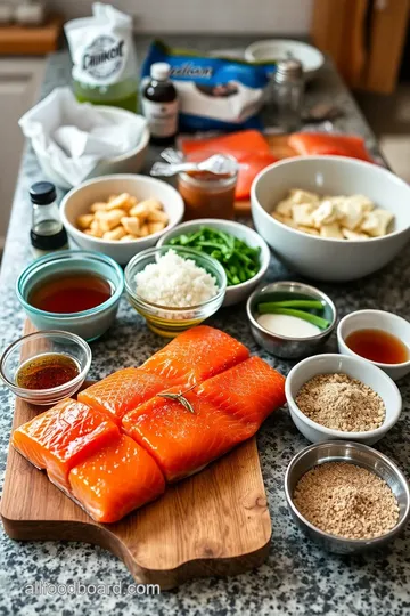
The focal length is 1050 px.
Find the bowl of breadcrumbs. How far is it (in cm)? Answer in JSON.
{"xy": [342, 399], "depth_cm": 102.4}
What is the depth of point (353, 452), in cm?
98.9
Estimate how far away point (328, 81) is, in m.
1.675
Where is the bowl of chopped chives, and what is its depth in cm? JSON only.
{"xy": [226, 251], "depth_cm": 118.3}
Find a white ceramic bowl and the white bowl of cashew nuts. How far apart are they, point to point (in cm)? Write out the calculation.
White ceramic bowl: pixel (119, 186), depth: about 128.9 cm
White bowl of cashew nuts: pixel (121, 213), depth: about 123.1 cm
Offset in the image plane: about 4.0 cm
Depth offset = 128.9 - 123.1 = 5.8 cm
Total distance = sqrt(offset in the image plane^2 + depth offset^2) = sqrt(4.0^2 + 5.8^2) = 7.0 cm
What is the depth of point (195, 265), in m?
1.167
